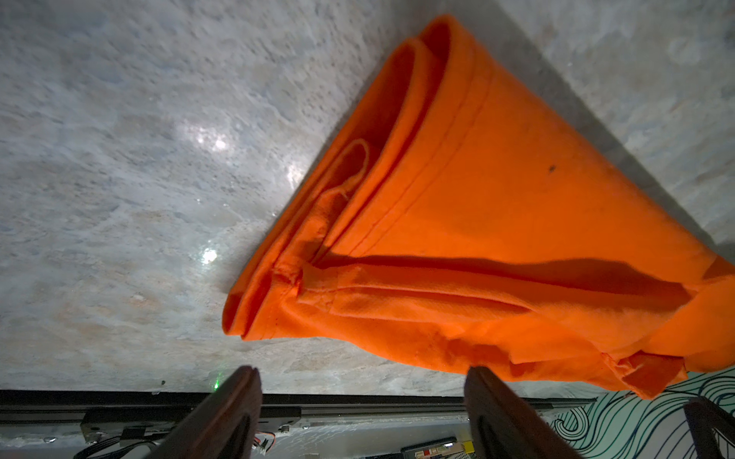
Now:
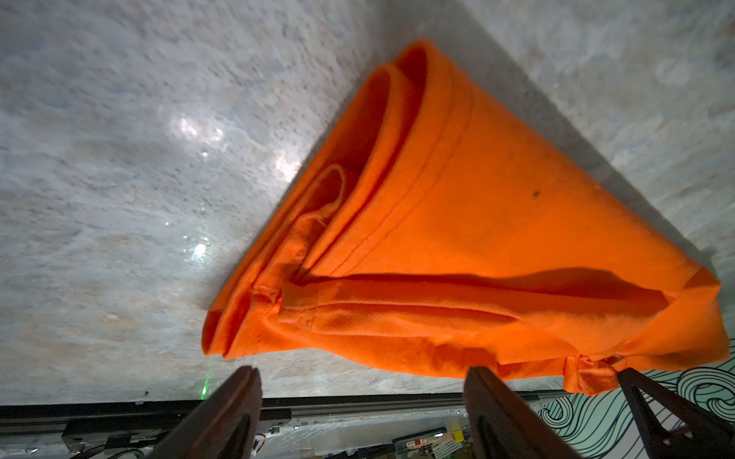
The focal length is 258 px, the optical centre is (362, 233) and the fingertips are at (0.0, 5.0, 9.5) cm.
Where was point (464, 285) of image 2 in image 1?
[479, 273]
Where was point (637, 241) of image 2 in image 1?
[653, 225]
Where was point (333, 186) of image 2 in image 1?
[355, 163]
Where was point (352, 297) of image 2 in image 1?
[370, 281]
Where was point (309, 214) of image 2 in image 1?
[331, 189]
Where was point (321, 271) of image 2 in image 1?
[341, 249]
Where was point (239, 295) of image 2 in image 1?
[261, 274]
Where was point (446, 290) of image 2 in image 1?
[462, 277]
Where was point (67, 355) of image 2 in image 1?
[93, 337]
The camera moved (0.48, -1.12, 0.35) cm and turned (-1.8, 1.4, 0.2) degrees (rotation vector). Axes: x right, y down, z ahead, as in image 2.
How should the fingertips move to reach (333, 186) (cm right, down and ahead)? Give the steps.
Same point in image 1: (355, 163)
Lens distortion: small
Without the rotation = (355, 163) rotated by (1.8, -1.4, -0.2) degrees = (348, 154)
Parallax in y = 154 - 186 = -32 px
Pixels from centre = 154 - 233 = -79 px
Depth = (focal length * move down - pixels from centre * move ahead) / parallax = (258 * (-1.12) - (-79) * 0.35) / (-32) = (-288.96 - (-27.65)) / (-32) = -261.31 / (-32) = 8.2 cm
Right of the camera = (x - centre x) * depth / focal length = (333 - 362) * 8.2 / 258 = -0.9 cm
Down from the camera = (y - centre y) * depth / focal length = (186 - 233) * 8.2 / 258 = -1.5 cm
Offset = (right, down, depth) - fingertips = (-0.9, -1.5, 8.2) - (0.0, 5.0, 9.5) = (-0.9, -6.5, -1.3) cm
Is that point where the fingertips would close? no
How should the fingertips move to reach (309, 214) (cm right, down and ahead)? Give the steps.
Same point in image 1: (331, 189)
Lens distortion: small
Without the rotation = (331, 189) rotated by (1.8, -1.4, -0.2) degrees = (324, 181)
Parallax in y = 181 - 214 = -33 px
Pixels from centre = 181 - 233 = -52 px
Depth = (focal length * move down - pixels from centre * move ahead) / parallax = (258 * (-1.12) - (-52) * 0.35) / (-33) = (-288.96 - (-18.2)) / (-33) = -270.76 / (-33) = 8.2 cm
Right of the camera = (x - centre x) * depth / focal length = (309 - 362) * 8.2 / 258 = -1.7 cm
Down from the camera = (y - centre y) * depth / focal length = (214 - 233) * 8.2 / 258 = -0.6 cm
Offset = (right, down, depth) - fingertips = (-1.7, -0.6, 8.2) - (0.0, 5.0, 9.5) = (-1.7, -5.6, -1.3) cm
Is that point where the fingertips would close? no
